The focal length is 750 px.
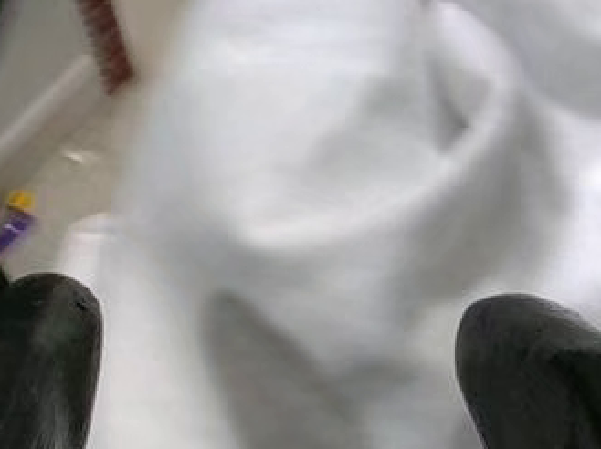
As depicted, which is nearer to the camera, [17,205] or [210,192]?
[210,192]

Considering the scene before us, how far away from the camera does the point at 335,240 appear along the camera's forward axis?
0.12 metres

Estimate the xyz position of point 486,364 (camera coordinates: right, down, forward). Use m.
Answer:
(0.023, 0.017, 0.093)

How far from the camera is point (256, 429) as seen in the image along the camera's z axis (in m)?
0.13

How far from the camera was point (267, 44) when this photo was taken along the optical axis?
15.9 cm

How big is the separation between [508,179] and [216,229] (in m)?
0.05

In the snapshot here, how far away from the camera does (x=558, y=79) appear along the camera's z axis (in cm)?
12.8

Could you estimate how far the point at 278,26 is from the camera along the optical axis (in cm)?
16.2

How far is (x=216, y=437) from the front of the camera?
0.14 m

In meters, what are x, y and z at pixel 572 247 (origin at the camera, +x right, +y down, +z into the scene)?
(0.043, 0.004, 0.121)

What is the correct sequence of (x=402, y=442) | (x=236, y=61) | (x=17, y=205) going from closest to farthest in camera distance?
(x=402, y=442)
(x=236, y=61)
(x=17, y=205)

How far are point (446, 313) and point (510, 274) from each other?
0.040 ft

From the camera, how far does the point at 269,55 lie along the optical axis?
0.511 feet

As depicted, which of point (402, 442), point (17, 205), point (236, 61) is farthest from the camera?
point (17, 205)

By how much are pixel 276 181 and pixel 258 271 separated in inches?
0.67

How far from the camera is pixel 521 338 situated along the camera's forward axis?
86 millimetres

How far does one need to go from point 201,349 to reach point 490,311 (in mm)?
64

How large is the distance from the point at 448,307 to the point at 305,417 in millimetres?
30

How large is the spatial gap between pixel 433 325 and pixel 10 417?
0.07 metres

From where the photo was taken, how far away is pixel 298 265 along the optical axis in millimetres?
122

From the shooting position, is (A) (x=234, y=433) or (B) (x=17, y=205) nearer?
(A) (x=234, y=433)

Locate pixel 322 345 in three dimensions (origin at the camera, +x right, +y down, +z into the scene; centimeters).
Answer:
(0.3, 2.0, 11.9)

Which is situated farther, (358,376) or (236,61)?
(236,61)
